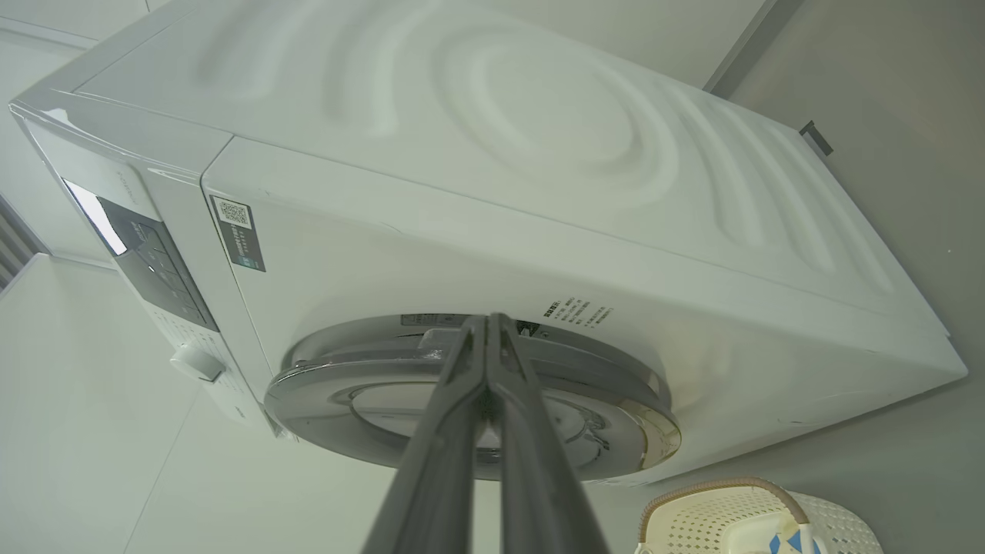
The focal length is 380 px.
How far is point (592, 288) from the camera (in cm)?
25.9
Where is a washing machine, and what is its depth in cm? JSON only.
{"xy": [357, 171], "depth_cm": 23.5}
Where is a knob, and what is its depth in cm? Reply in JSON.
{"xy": [193, 362], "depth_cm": 40.6}
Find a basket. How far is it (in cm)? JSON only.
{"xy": [736, 516], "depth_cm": 51.5}
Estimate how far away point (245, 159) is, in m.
0.216
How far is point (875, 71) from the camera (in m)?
0.536
